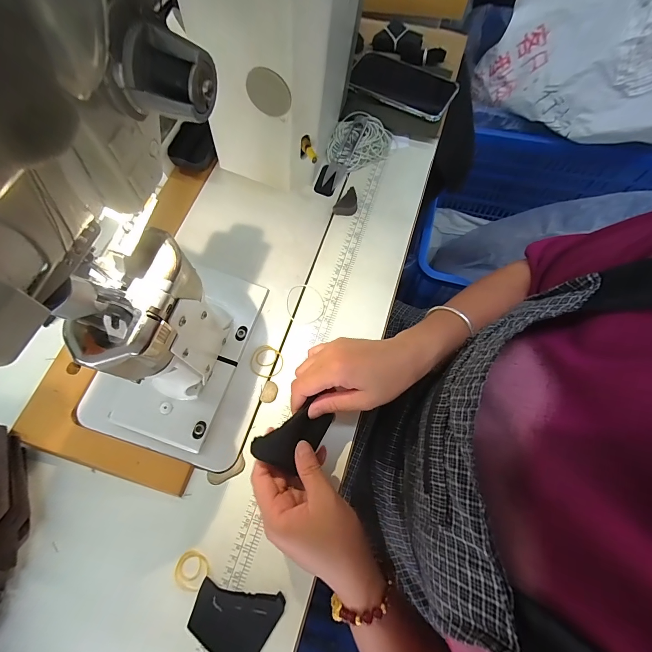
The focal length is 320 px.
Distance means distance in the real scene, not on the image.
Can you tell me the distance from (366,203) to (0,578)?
1.847ft

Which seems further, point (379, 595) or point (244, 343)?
point (244, 343)

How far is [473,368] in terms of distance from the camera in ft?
0.723

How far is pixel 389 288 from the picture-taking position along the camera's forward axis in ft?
1.311

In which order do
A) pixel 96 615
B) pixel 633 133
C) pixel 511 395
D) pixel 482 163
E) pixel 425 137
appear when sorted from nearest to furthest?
pixel 511 395, pixel 96 615, pixel 425 137, pixel 633 133, pixel 482 163

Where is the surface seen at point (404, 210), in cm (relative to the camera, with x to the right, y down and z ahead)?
(10.7, -15.9, 44.1)

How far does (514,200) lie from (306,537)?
3.175 feet

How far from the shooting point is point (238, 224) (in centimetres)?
42.9

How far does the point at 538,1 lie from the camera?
2.129ft

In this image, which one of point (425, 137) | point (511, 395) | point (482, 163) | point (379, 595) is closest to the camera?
point (511, 395)

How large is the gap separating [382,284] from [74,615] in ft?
1.497

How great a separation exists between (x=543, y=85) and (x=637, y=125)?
192 mm

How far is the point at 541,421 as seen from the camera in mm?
194

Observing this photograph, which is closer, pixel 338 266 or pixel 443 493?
pixel 443 493

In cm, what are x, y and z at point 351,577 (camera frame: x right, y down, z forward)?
(1.9, 19.1, 24.4)

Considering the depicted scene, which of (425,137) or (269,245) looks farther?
(425,137)

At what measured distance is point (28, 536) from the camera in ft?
1.050

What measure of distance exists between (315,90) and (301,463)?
374 mm

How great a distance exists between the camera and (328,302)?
40.2 cm

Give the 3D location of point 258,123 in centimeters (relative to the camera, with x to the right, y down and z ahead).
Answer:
(-7.6, -23.0, 36.6)

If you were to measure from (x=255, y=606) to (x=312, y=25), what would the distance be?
1.735 ft

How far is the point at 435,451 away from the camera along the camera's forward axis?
9.35 inches

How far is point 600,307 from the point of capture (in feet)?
0.667
